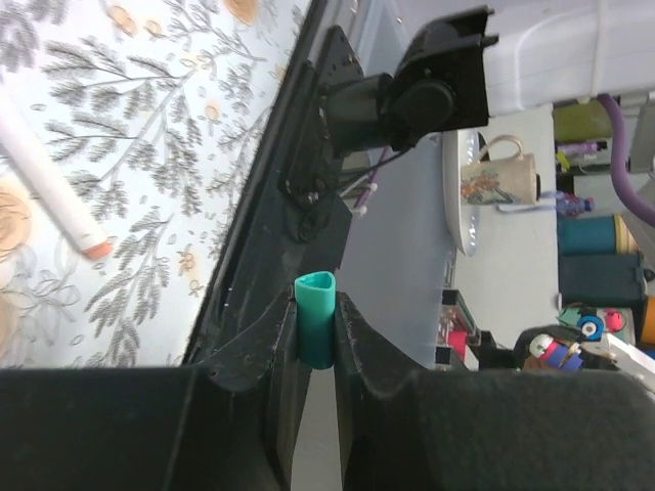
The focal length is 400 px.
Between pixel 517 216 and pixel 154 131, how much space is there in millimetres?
2421

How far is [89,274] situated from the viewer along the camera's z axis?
0.185 metres

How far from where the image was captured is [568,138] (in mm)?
2552

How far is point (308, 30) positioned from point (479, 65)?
165 millimetres

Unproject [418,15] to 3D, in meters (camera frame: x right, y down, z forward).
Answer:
(0.139, -0.330, 0.562)

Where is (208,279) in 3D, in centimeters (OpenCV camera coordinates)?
(-6.9, 1.9, 24.8)

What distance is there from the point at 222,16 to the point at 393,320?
0.388 meters

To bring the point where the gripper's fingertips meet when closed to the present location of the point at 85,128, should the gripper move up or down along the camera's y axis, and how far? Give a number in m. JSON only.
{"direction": "up", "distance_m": 0.074}

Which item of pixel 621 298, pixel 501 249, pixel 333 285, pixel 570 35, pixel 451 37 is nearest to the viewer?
pixel 333 285

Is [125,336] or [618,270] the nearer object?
[125,336]

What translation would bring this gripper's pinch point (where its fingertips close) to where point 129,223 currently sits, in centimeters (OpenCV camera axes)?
(-9.5, -3.1, 5.4)

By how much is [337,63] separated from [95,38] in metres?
0.242

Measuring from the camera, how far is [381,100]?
322 mm

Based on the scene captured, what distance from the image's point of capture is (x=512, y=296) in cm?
213.4

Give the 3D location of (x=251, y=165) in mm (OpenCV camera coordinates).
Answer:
(-48, -59, 284)

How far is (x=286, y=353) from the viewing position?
9.0 centimetres

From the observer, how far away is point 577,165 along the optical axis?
2.562 m

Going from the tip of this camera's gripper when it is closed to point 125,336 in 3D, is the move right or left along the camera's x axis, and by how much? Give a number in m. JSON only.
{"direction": "left", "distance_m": 0.096}

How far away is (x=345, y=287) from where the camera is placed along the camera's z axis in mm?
405

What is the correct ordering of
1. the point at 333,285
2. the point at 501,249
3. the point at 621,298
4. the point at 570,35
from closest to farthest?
the point at 333,285 < the point at 570,35 < the point at 621,298 < the point at 501,249

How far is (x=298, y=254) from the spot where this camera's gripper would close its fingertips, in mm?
184

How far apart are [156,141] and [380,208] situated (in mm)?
314

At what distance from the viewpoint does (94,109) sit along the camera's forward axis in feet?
0.619

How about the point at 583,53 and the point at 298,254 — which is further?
the point at 298,254

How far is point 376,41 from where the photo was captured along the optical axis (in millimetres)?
489

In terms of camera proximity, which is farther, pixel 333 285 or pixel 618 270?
pixel 618 270

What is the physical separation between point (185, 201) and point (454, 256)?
679mm
